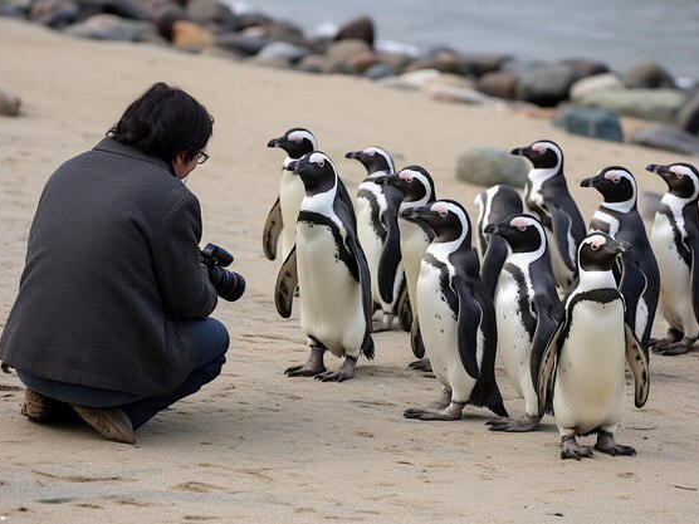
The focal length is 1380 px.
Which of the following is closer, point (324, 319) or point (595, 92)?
point (324, 319)

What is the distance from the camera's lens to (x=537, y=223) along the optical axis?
573 centimetres

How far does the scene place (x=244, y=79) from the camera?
1646cm

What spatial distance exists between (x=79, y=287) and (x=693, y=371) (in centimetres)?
374

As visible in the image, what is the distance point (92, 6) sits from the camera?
22.9 m

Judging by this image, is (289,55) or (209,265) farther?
(289,55)

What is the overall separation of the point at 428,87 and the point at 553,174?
10.5 metres

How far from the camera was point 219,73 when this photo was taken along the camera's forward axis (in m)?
16.7

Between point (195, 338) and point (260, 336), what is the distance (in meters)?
2.07

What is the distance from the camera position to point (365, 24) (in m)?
25.7

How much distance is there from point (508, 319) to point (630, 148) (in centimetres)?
1010

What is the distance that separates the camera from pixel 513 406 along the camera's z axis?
614cm

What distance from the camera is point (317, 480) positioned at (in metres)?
4.52

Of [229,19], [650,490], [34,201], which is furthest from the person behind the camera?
[229,19]

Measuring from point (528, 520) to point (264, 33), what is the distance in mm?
20806

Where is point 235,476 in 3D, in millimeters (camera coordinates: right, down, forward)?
(-368, 696, 4471)

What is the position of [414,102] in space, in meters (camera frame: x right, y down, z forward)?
(0.78, -1.93, 16.69)

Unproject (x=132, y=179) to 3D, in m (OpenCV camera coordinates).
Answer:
(-0.74, -0.28, 4.71)

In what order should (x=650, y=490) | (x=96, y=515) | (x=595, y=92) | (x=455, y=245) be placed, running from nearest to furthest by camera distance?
(x=96, y=515), (x=650, y=490), (x=455, y=245), (x=595, y=92)

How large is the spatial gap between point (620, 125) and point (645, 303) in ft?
32.1

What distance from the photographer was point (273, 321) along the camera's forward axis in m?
7.37

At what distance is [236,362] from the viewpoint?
20.7ft

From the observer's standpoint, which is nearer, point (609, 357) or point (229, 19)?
point (609, 357)
